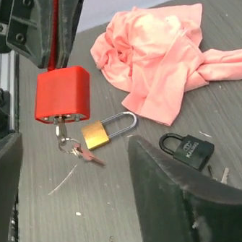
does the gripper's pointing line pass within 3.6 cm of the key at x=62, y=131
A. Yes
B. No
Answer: A.
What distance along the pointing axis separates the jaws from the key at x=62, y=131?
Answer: 2.1 cm.
